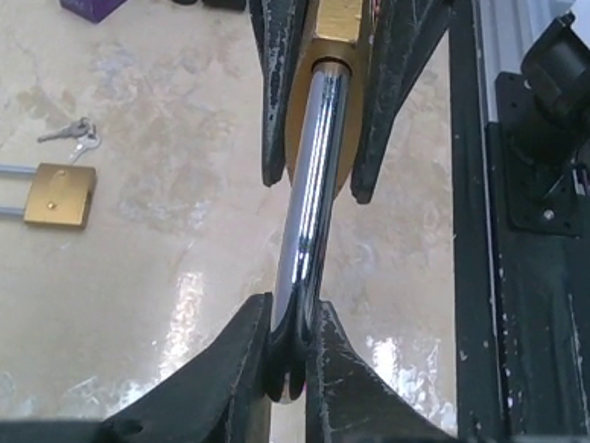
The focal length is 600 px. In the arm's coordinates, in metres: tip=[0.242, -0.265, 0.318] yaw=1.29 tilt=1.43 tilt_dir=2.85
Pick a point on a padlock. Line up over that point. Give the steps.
Padlock: at (61, 189)
Spot straight below the gripper: (290, 311)
Error right in the picture ≈ -0.172 m
Error up in the picture ≈ 0.224 m
Picture right, in the arm's axes = (cos(yaw), sin(yaw)) = (cos(1.29), sin(1.29)) = (0.277, 0.961)
Picture up, in the arm's axes = (-sin(yaw), cos(yaw)) = (-0.961, 0.277)
Move = error right × picture right + error up × picture up = -0.172 × (0.277, 0.961) + 0.224 × (-0.961, 0.277) = (-0.263, -0.103) m
Target = tip + move = (0.242, -0.265) + (-0.263, -0.103) = (-0.021, -0.368) m
Length of the move = √((-0.263)² + (-0.103)²) = 0.282 m
Lined up before the move (within 0.02 m)? 0.282 ≥ 0.02, so no
